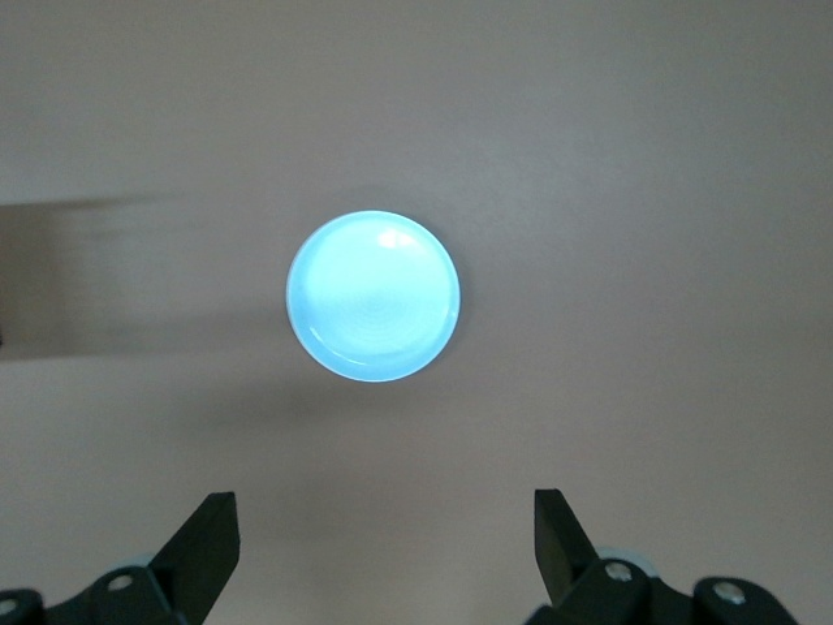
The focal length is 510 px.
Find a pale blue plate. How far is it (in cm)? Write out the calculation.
Pixel: (374, 285)
Edges: (286, 296), (458, 296)
Size in pixels = 458 - 286 = 172 px
Actual size ~ 18.6 cm
Distance = focal length * actual size / size in pixels = 510 * 18.6 / 172 = 55.2 cm
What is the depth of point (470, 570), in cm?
60.4
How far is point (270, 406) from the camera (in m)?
0.58
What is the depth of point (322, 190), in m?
0.54
